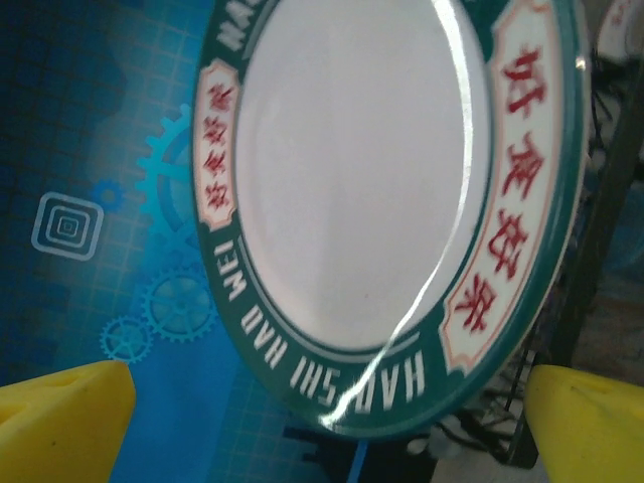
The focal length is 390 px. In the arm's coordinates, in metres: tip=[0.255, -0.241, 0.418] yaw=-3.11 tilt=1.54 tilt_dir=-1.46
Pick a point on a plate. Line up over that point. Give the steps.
Plate: at (387, 148)
Going straight down, the gripper lands at: (451, 416)
Error right in the image ≈ 0.037 m, ignoring height (the point only appears left of the landing spot because of the viewpoint)
Error up in the image ≈ 0.074 m
Image right, in the arm's axes = (cos(yaw), sin(yaw)) = (cos(-3.11), sin(-3.11)) = (-1.000, -0.032)
Image up, in the arm's axes = (-sin(yaw), cos(yaw)) = (0.032, -1.000)
Move = error right × image right + error up × image up = 0.037 × (-1.000, -0.032) + 0.074 × (0.032, -1.000) = (-0.035, -0.075) m
Target = tip + move = (0.255, -0.241) + (-0.035, -0.075) = (0.220, -0.316) m
Length of the move = √((-0.035)² + (-0.075)²) = 0.083 m
Lined up before moving (within 0.02 m)? 0.083 ≥ 0.02, so no
